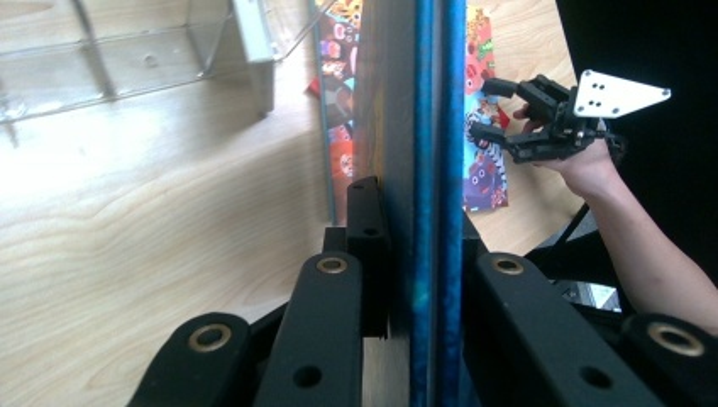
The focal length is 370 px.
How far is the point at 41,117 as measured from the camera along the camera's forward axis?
273 millimetres

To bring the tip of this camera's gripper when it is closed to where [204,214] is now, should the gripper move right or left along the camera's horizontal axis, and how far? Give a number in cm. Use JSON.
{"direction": "left", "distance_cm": 14.7}

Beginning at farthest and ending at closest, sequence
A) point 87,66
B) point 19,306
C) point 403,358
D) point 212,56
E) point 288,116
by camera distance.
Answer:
point 288,116 > point 212,56 > point 87,66 > point 19,306 > point 403,358

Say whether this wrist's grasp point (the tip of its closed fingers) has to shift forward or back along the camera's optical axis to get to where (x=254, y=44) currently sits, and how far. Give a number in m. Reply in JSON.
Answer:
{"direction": "forward", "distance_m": 0.110}

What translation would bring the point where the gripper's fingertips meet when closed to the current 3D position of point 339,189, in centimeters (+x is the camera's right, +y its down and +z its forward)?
(-2.9, -1.7, 25.8)

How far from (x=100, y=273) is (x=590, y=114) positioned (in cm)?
47.6

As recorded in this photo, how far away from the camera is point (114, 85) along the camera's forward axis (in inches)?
11.65

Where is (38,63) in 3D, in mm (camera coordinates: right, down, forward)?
(-240, -105, 273)

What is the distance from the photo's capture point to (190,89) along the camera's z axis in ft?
1.063

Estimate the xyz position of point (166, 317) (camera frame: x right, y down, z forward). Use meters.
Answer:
(-0.161, 0.095, 0.306)

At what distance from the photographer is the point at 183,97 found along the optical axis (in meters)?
0.321

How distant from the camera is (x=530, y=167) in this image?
0.548 metres

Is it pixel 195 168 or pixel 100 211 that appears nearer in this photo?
pixel 100 211

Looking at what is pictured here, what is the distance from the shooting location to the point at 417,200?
6.8cm

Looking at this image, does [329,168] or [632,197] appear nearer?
[329,168]

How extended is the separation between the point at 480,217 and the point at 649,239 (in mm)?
210

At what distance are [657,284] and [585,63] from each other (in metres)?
0.408

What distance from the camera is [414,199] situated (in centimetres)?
6.8

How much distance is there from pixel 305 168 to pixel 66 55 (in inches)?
8.28

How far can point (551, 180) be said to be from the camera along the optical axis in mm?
570

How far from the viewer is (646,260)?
0.467 meters

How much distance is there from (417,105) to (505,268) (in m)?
0.038

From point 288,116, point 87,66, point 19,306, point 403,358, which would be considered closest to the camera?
point 403,358

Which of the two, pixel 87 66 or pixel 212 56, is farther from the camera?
pixel 212 56

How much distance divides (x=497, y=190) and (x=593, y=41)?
15.44 inches

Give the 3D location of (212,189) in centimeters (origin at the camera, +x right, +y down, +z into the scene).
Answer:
(-13.1, -1.3, 32.9)

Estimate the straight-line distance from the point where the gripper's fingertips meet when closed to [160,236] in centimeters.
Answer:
26.4
